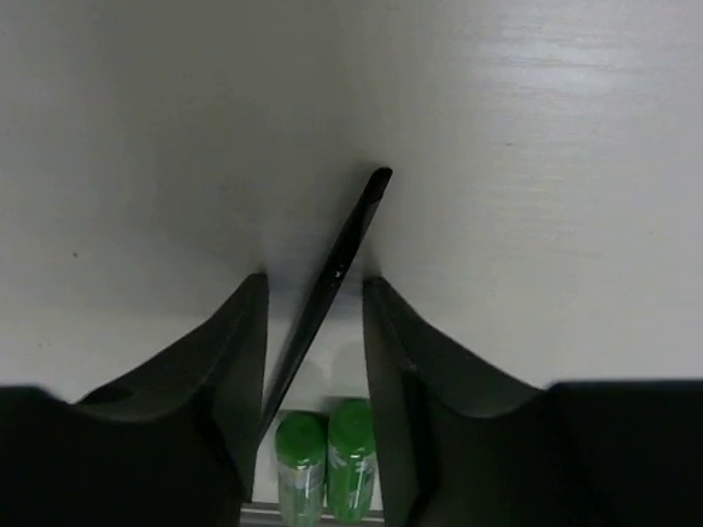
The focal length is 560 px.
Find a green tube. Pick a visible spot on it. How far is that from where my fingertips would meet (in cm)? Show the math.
Where the fingertips would meet: pixel (315, 283), depth ≈ 14.9 cm
Green tube: pixel (301, 443), depth ≈ 18.8 cm
Ahead = object depth - fingertip depth = 18.8 - 14.9 = 3.9 cm
Right of the fingertips ≈ -0.5 cm
Down from the fingertips ≈ 6.0 cm
Distance = √(ahead² + right² + down²) = √(3.9² + (-0.5)² + 6.0²) = 7.2 cm
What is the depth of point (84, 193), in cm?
12.7
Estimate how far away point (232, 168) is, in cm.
11.9
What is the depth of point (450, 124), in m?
0.109
